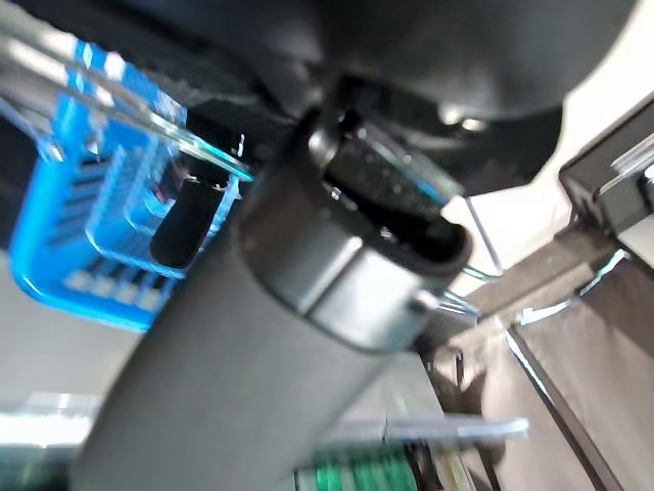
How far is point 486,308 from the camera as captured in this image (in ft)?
3.912

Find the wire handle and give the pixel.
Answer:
(209, 152)

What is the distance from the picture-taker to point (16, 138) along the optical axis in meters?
0.422

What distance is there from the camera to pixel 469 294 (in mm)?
1258

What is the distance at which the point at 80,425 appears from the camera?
303 millimetres
